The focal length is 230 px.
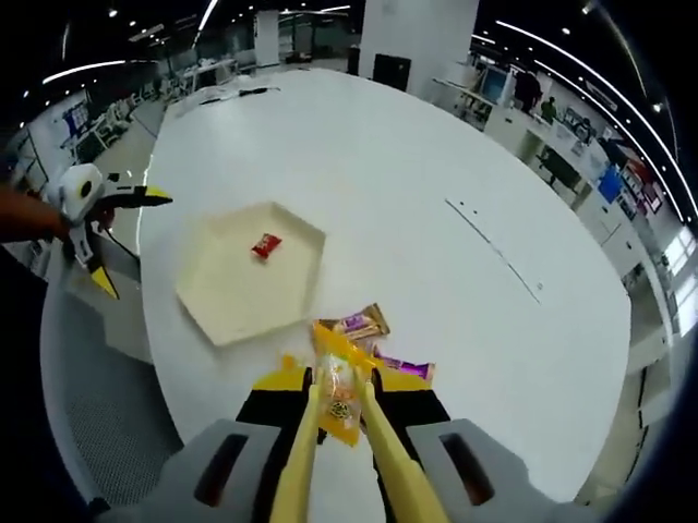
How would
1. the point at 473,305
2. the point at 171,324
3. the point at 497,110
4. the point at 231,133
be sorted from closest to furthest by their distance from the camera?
the point at 171,324
the point at 473,305
the point at 231,133
the point at 497,110

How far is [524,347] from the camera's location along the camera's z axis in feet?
0.858

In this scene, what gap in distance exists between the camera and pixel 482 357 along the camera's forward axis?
255 millimetres

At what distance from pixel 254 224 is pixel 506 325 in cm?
42.5

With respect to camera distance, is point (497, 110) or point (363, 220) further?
point (497, 110)

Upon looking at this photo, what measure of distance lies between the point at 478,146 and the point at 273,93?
90.1 centimetres

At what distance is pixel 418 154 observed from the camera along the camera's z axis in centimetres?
52.2

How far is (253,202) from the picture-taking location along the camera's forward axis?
0.380 meters

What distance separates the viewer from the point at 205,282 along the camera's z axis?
11.08 inches

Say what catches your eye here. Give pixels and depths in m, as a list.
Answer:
- tray [225,300]: 0.271 m
- yellow-orange snack packet [338,382]: 0.126 m

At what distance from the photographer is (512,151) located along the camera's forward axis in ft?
4.963

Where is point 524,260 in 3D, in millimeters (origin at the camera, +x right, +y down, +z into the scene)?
(355, -11, 355)

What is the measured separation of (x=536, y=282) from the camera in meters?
0.330

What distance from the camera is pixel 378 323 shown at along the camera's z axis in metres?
0.265

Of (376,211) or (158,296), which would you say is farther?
(376,211)

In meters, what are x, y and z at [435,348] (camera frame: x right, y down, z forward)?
(0.115, 0.104, 0.263)

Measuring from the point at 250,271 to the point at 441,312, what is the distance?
26.6cm

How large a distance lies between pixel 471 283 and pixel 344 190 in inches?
10.84
